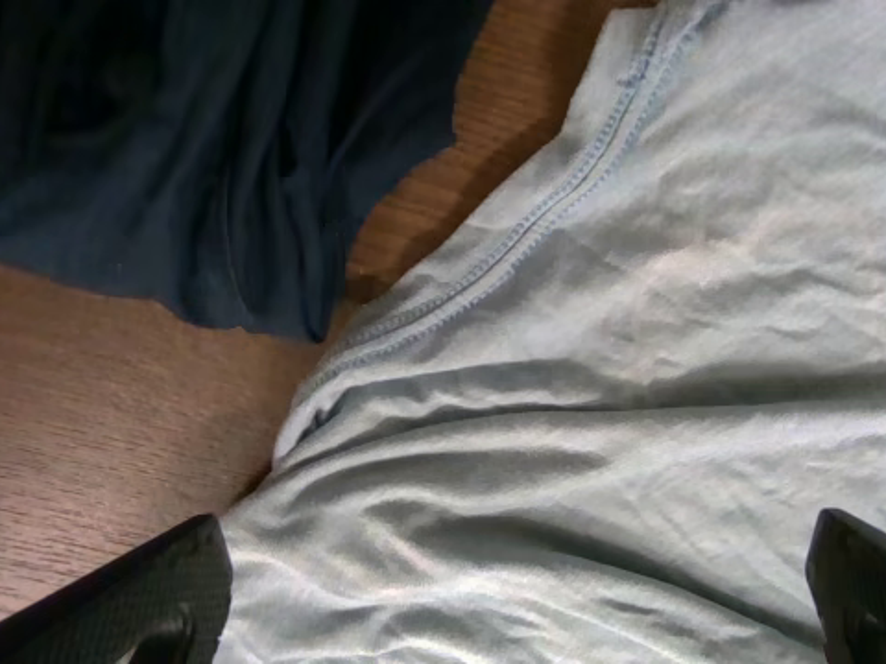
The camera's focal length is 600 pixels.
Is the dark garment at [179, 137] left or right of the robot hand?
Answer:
left
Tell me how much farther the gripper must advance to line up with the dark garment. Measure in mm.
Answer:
about 76 millimetres
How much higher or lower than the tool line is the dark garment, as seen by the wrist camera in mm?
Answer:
52 millimetres up
